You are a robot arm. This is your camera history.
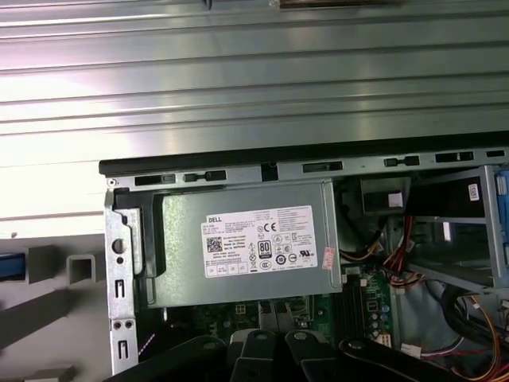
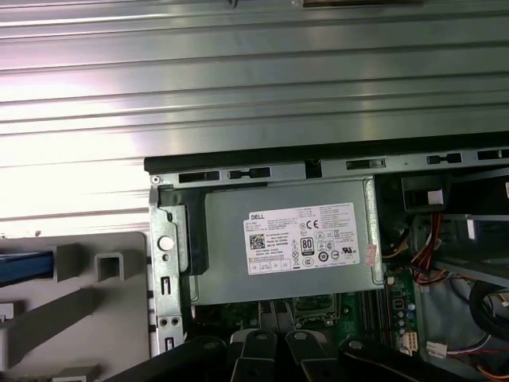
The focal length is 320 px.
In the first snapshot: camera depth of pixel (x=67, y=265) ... 32cm.
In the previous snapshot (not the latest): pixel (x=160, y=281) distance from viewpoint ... 21cm.
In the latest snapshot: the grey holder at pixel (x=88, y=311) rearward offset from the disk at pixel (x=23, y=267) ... 6cm.
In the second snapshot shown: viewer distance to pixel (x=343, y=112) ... 39cm.
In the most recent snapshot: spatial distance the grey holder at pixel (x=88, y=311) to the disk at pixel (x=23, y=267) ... 9cm.
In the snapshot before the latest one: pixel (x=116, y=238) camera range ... 20cm.
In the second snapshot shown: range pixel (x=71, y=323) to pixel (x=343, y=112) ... 38cm.
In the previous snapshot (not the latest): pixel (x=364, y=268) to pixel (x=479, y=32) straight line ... 33cm.
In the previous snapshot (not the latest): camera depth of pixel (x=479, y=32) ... 40cm.
